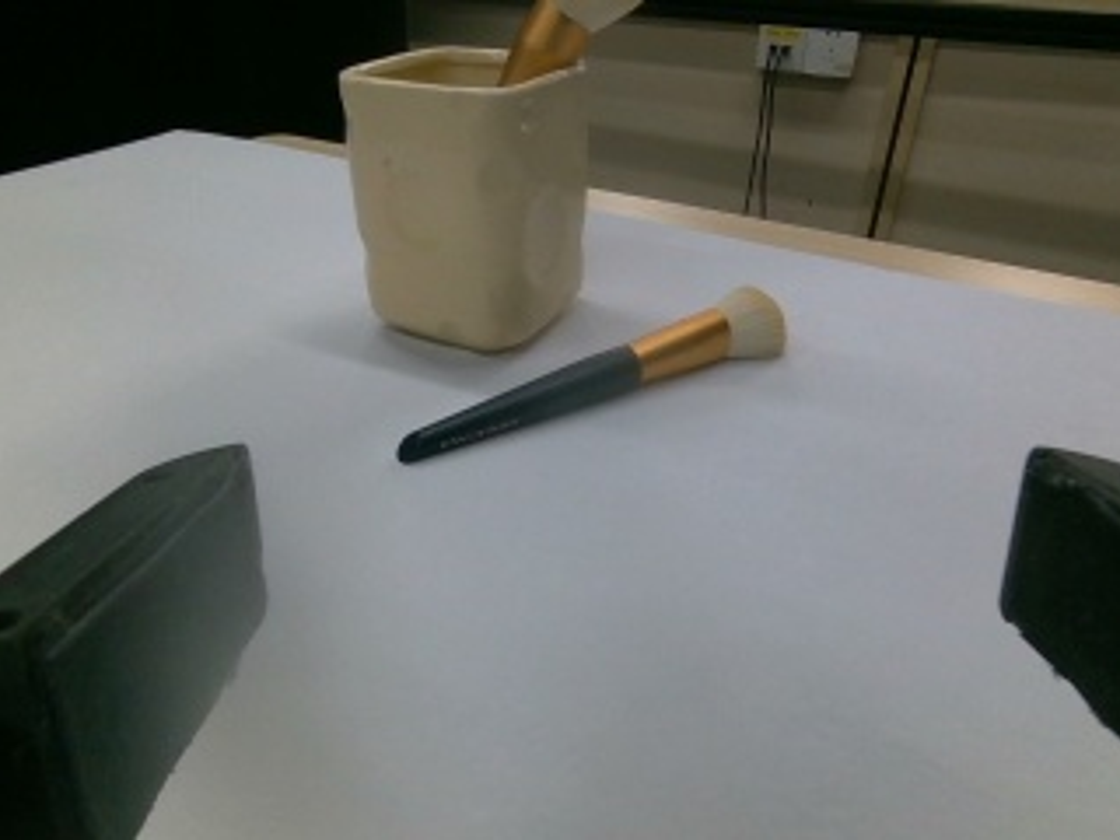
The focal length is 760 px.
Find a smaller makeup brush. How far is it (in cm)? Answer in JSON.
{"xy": [736, 330], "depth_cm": 31.6}
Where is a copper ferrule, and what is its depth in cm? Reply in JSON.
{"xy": [684, 344], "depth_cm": 30.8}
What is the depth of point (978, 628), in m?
0.206
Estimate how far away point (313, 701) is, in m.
0.189
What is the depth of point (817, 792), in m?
0.169
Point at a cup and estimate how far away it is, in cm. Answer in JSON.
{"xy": [467, 148], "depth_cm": 27.4}
